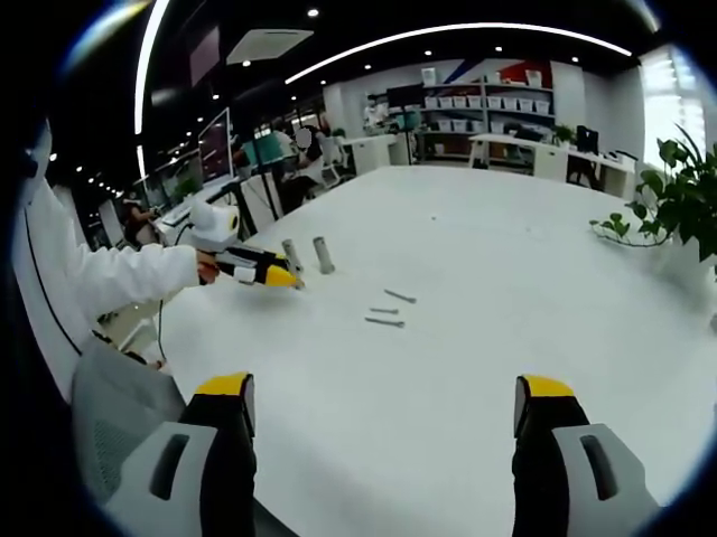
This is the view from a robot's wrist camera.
How far apart are point (x=421, y=112) and point (x=539, y=274) in real space, point to point in millimetres? Leave out the unit.
Answer:
5602
does point (x=511, y=93) sit closer to the lens than point (x=453, y=254) does
Answer:
no
Tell me the distance from the camera to point (x=169, y=267). (in millimetres) Leave out the unit.
Answer:
260
Depth-wise, which is further back, point (x=539, y=274) or point (x=520, y=236)?
Answer:
point (x=520, y=236)
